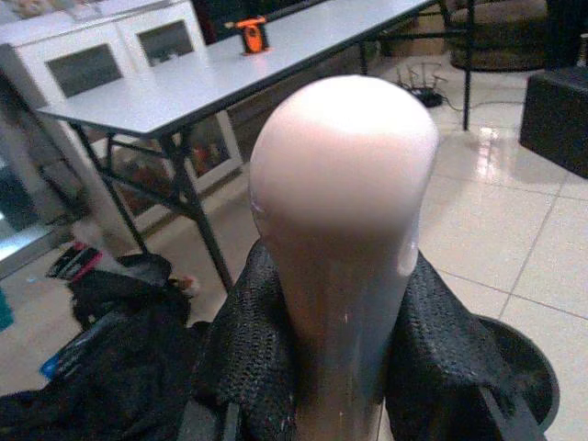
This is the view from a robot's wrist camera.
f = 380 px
Q1. Quick one: depth of pixel 21,50?
A1. 116.0 cm

Q2. Let me know the depth of pixel 331,396.
A2. 6.9 cm

Q3. Quick one: depth of pixel 106,277?
A3. 98.5 cm

Q4. For this image, determine the depth of pixel 120,322.
A4. 88.7 cm

Q5. Is the camera more than 46 cm away from pixel 78,303? (Y/N)
A5. Y

